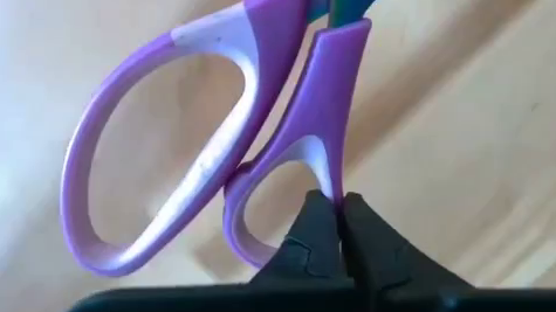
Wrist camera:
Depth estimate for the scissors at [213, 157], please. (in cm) 9.9 centimeters.
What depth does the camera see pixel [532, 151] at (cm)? 13.9 centimeters.
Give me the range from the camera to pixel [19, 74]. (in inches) 5.8 inches.
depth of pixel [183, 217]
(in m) 0.105 meters.
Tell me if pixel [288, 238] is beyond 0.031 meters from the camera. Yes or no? Yes.
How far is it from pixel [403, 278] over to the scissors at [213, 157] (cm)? 5.7 centimeters.
